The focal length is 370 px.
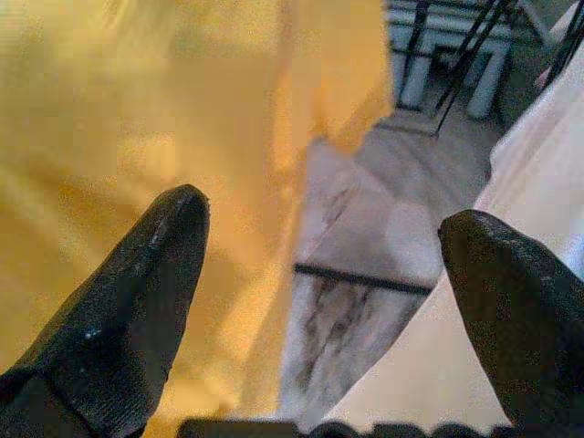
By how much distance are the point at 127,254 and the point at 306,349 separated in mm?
763

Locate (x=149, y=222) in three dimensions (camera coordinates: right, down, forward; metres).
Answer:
(-0.030, 0.001, 0.078)

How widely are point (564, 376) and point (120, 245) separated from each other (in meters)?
0.08

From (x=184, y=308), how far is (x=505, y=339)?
0.232 ft

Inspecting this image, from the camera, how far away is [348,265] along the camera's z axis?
0.91 metres

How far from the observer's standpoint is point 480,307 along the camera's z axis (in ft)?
0.28

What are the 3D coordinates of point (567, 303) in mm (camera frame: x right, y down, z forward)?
(46, 15, 62)

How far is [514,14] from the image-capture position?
2.636 feet

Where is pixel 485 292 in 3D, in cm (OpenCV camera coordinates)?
(4.3, 1.7, 8.3)

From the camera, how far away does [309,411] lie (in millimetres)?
705

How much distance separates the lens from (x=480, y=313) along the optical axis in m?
0.09

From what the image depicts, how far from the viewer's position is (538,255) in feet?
0.24

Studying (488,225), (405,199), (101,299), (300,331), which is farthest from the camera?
(405,199)

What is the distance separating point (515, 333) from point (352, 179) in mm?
1025

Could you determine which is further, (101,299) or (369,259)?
(369,259)

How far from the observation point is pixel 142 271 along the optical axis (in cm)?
6.5

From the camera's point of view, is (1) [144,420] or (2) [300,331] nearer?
(1) [144,420]

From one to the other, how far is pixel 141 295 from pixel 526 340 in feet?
0.23

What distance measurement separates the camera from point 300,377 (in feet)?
2.44

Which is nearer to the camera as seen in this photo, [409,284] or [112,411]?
[112,411]

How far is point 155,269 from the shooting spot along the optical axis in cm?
6.8

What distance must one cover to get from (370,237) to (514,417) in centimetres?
89.7

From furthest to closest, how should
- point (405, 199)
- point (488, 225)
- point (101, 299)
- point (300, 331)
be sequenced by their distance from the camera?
point (405, 199)
point (300, 331)
point (488, 225)
point (101, 299)
